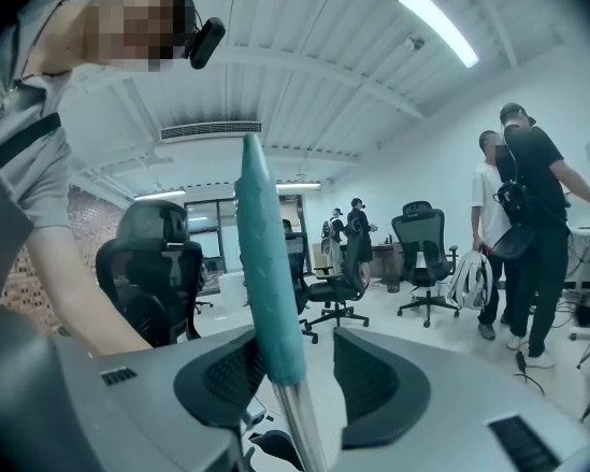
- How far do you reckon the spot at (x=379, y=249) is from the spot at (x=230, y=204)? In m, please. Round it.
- 3.9 m
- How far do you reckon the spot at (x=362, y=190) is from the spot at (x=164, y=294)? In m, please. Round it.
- 3.8 m
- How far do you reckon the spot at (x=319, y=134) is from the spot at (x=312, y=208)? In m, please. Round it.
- 2.3 m
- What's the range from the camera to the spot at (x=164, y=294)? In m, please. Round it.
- 0.5 m
